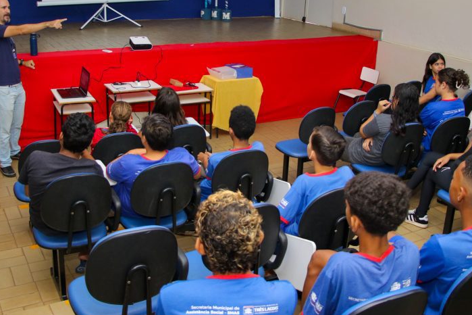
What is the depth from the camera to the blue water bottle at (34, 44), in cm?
557.8
